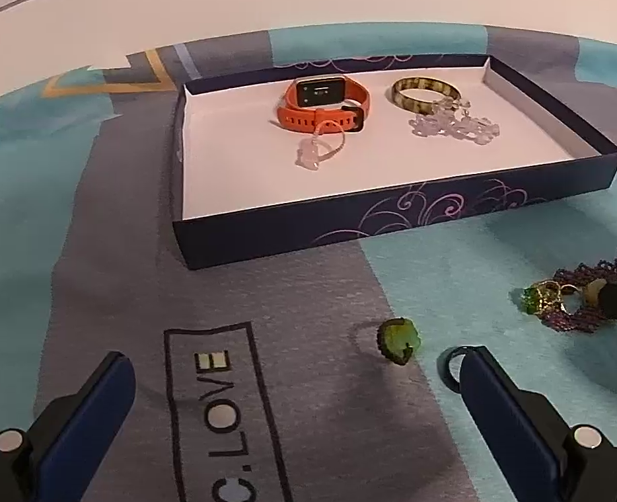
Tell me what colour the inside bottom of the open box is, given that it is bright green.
The inside bottom of the box is not bright green; it is white or pale pinkish.

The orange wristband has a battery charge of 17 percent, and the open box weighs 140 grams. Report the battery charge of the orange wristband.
The orange wristband has a battery charge of 17 percent.

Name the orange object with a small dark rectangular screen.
A smartwatch or fitness band

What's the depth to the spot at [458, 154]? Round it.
27 centimetres

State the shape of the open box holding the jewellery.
Rectangular

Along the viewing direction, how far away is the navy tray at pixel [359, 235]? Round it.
21 centimetres

